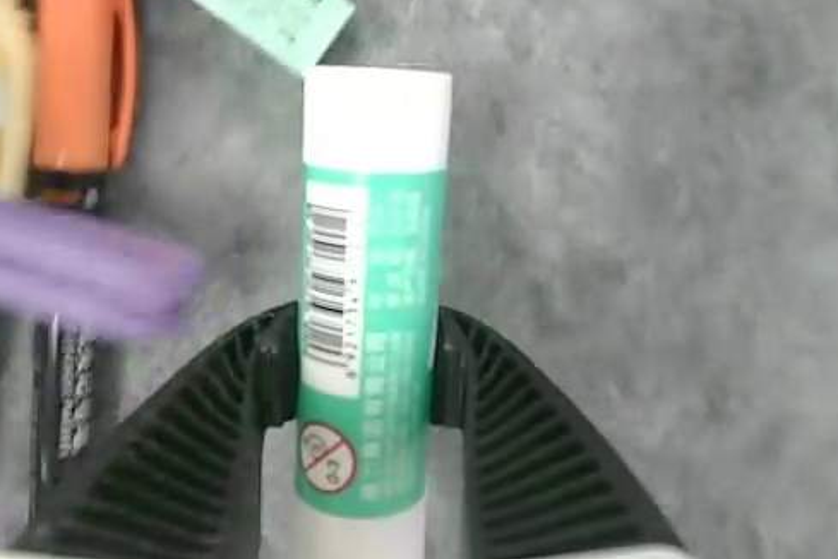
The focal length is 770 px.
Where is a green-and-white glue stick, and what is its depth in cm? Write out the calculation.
Location: (374, 187)
Opposite edges: (301, 339), (435, 343)
Span in pixels = √((435 - 301)² + (343 - 339)²) = 134 px
Physical span ≈ 2.0 cm
Distance from the camera = focal length · physical span / span in pixels = 770 · 2.0 / 134 = 11.5 cm
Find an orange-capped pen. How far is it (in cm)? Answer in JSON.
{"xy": [84, 74], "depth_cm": 13.5}
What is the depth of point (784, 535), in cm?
18.2
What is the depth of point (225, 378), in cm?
10.8
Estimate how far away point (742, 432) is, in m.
0.178
